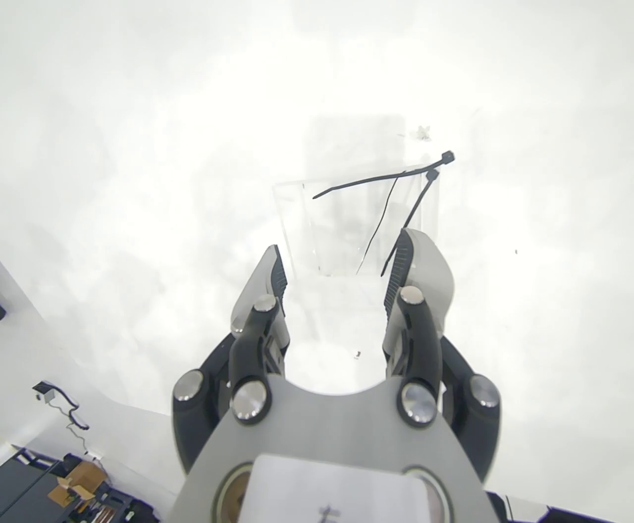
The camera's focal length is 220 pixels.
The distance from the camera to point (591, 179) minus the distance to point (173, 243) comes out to -9cm.
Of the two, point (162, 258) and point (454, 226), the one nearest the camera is point (454, 226).
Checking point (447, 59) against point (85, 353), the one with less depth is point (447, 59).
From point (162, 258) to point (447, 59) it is 29cm.
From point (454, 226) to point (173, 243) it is 26cm.
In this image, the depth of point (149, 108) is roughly 17cm.
